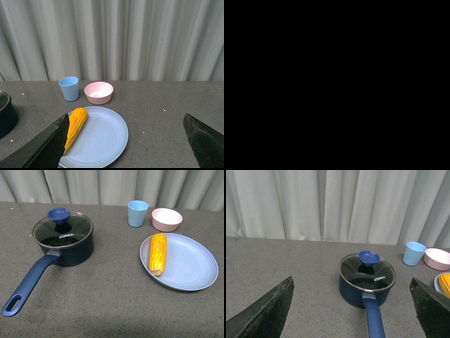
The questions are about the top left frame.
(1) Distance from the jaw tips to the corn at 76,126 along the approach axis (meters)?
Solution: Close to 0.216 m.
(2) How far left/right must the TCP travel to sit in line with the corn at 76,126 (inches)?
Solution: It comes to 4.4 in to the left.
